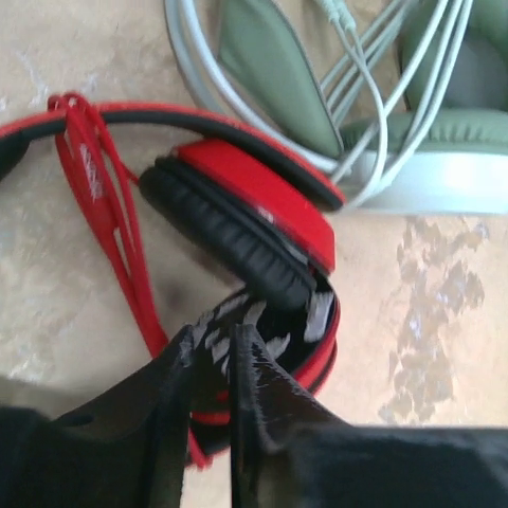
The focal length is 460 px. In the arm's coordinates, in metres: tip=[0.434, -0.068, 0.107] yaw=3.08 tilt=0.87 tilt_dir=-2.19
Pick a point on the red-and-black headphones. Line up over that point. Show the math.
Red-and-black headphones: at (237, 193)
Going straight down, the gripper lands at: (130, 288)
Offset right in the image ≈ 0.014 m
Offset up in the image ≈ 0.046 m
Image right, in the arm's axes = (cos(yaw), sin(yaw)) = (cos(3.08), sin(3.08)) = (-0.998, 0.062)
Image up, in the arm's axes = (-sin(yaw), cos(yaw)) = (-0.062, -0.998)
Move = offset right * image right + offset up * image up = 0.014 * (-0.998, 0.062) + 0.046 * (-0.062, -0.998) = (-0.017, -0.045) m
Goal = tip + move = (0.434, -0.068) + (-0.017, -0.045) = (0.417, -0.113) m
Length of the move = sqrt((-0.017)^2 + (-0.045)^2) = 0.048 m
Lined up already (within 0.02 m)? 0.048 >= 0.02, so no
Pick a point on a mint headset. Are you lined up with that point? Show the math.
Mint headset: at (446, 161)
Going straight down, the gripper lands at: (130, 288)
Offset right in the image ≈ 0.114 m
Offset up in the image ≈ 0.062 m
Image right, in the arm's axes = (cos(yaw), sin(yaw)) = (cos(3.08), sin(3.08)) = (-0.998, 0.062)
Image up, in the arm's axes = (-sin(yaw), cos(yaw)) = (-0.062, -0.998)
Move = offset right * image right + offset up * image up = 0.114 * (-0.998, 0.062) + 0.062 * (-0.062, -0.998) = (-0.118, -0.055) m
Goal = tip + move = (0.434, -0.068) + (-0.118, -0.055) = (0.316, -0.123) m
Length of the move = sqrt((-0.118)^2 + (-0.055)^2) = 0.130 m
Lined up (within 0.02 m)? 0.130 >= 0.02, so no
